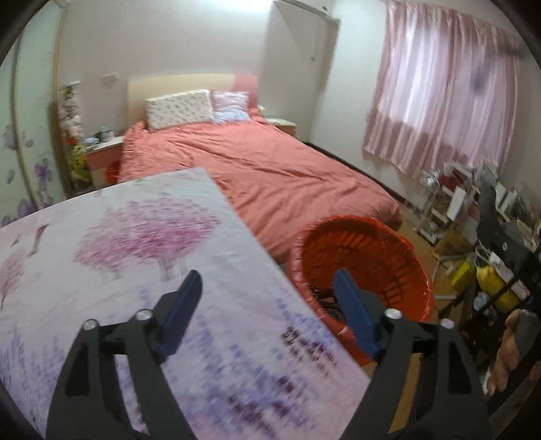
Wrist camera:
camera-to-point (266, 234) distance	2.3 feet.
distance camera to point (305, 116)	9.2 feet.
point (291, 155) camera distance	4.6 feet.
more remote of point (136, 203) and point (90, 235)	Point (136, 203).
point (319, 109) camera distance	9.1 feet.
